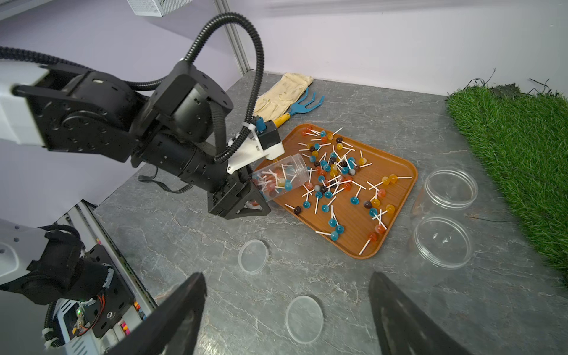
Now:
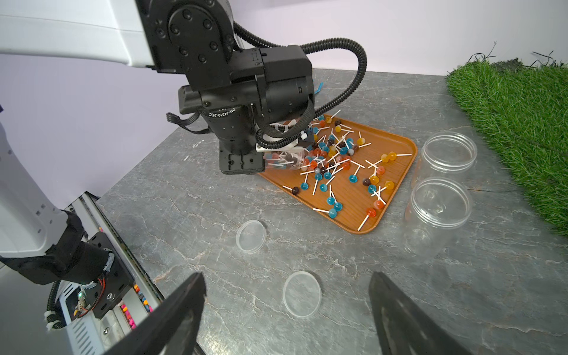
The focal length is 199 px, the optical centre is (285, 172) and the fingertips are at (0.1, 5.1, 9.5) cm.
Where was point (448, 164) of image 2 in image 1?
[450, 201]
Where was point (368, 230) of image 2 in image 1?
[369, 255]
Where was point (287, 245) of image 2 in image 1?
[289, 267]
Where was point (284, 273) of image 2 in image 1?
[286, 296]
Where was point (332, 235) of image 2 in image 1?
[334, 259]
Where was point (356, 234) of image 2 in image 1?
[357, 258]
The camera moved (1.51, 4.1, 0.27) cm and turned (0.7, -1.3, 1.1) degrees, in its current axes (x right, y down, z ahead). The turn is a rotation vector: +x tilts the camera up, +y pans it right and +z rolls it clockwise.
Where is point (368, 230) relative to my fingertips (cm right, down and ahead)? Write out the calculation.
Same point in image 1: (369, 255)
Lens distortion: small, but non-square pixels can throw off triangulation
Depth ≈ 31.0 cm
Right of the camera ≈ 12.9 cm
Down from the camera ≈ 8.4 cm
Offset = (right, down, depth) - fingertips = (12.9, 8.4, 31.0) - (0.1, 5.1, 9.5) = (12.8, 3.3, 21.5) cm
If I closed now, would that point be between the fingertips? no
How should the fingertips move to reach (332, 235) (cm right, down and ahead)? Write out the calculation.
Same point in image 1: (334, 259)
Lens distortion: small, but non-square pixels can throw off triangulation
Depth ≈ 33.3 cm
Right of the camera ≈ 7.9 cm
Down from the camera ≈ 9.9 cm
Offset = (right, down, depth) - fingertips = (7.9, 9.9, 33.3) - (0.1, 5.1, 9.5) = (7.8, 4.8, 23.8) cm
If I closed now, would that point be between the fingertips? no
